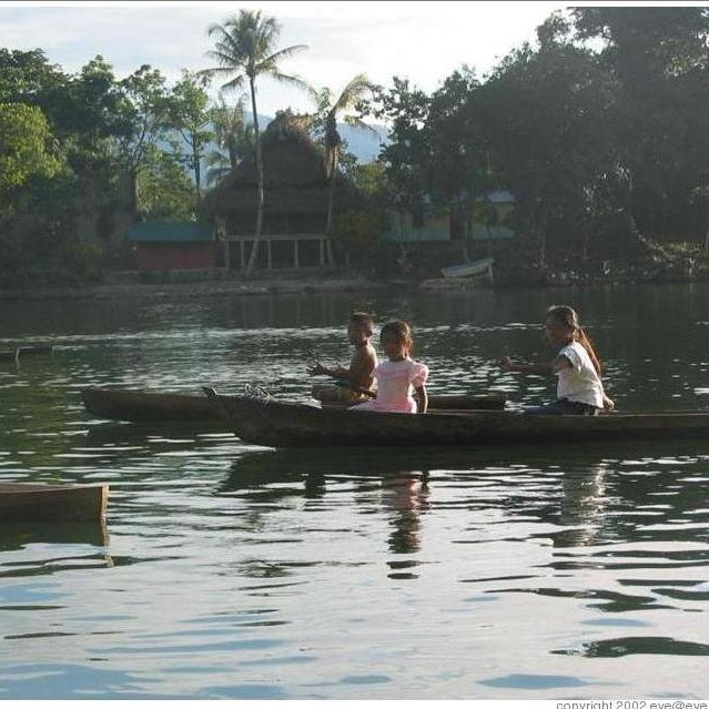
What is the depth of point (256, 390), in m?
11.72
